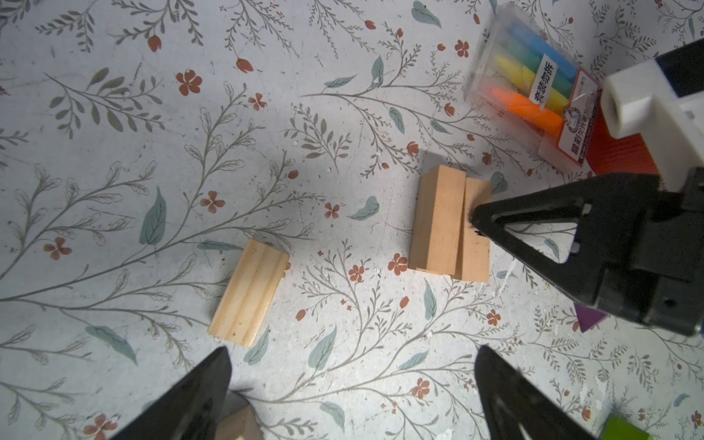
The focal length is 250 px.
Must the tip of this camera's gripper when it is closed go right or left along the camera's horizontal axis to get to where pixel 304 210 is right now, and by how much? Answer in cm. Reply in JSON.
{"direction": "left", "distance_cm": 3.6}

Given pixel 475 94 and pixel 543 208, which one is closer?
pixel 543 208

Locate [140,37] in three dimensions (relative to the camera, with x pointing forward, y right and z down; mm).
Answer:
(166, -142, -115)

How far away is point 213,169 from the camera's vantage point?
173 millimetres

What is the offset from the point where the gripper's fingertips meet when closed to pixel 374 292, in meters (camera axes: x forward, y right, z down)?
(0.104, 0.019, 0.003)

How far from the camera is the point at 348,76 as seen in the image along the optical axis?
20.4 centimetres

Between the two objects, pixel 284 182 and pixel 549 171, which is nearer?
pixel 284 182

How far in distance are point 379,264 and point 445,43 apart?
0.201 metres

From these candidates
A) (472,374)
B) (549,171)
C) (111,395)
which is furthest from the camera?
(549,171)

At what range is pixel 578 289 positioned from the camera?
0.431 feet

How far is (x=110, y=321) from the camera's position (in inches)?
5.98

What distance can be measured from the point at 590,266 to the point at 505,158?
0.454 ft

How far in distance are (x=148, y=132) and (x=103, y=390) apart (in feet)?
0.497

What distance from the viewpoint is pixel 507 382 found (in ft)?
0.249

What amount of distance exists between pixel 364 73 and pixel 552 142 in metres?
0.191

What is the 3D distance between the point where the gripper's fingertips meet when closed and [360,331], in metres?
0.103

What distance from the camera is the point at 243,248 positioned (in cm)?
17.5

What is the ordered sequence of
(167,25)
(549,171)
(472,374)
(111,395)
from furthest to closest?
(549,171) > (472,374) > (167,25) > (111,395)

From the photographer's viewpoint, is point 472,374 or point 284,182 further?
point 472,374

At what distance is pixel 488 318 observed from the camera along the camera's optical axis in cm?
22.4

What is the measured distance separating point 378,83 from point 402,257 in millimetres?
139

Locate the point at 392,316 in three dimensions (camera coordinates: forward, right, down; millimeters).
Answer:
(200, 32, 73)

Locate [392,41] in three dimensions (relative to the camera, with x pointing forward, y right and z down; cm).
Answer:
(21.7, 3.5, -14.6)

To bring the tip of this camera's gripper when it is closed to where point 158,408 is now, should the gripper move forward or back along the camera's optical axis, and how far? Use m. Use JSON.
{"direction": "back", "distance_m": 0.029}

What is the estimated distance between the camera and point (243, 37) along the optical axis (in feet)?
0.603

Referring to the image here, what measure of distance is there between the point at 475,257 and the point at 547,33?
25.9 cm

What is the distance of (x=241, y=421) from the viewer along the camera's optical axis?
155mm
